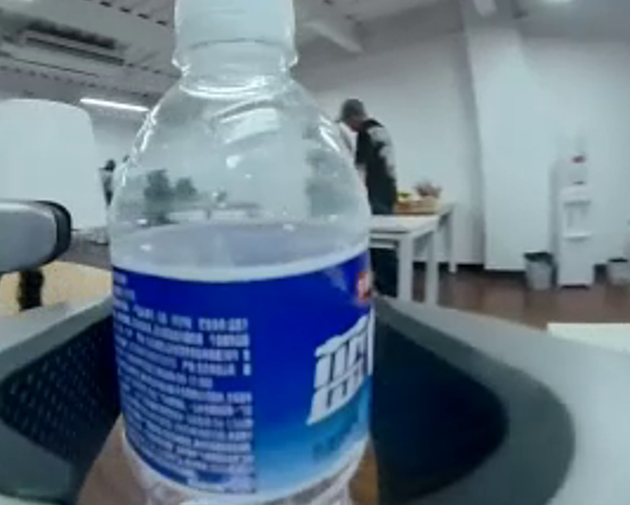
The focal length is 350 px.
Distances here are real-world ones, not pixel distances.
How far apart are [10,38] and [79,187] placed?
433.4 centimetres

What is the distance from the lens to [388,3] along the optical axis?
3189 mm

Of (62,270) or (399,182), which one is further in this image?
(399,182)

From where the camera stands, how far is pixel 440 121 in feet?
11.756

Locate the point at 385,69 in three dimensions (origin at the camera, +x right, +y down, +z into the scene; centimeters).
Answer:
(88.1, -200.1, 370.2)

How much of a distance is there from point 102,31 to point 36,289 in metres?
3.547

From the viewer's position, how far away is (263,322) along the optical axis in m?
0.070

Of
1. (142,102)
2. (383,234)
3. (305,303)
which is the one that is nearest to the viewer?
(305,303)

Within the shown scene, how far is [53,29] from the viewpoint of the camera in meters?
2.815

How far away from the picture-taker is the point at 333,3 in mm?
3111

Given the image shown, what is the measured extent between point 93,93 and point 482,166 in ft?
17.390

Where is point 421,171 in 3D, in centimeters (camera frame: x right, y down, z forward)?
(116.3, -82.3, 382.0)

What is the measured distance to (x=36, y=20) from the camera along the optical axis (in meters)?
2.538

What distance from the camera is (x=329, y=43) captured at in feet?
12.884

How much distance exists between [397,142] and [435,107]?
56.5 cm

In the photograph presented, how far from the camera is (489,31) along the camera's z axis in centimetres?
294.1

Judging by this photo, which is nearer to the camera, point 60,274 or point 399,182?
point 60,274

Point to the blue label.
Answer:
(241, 437)
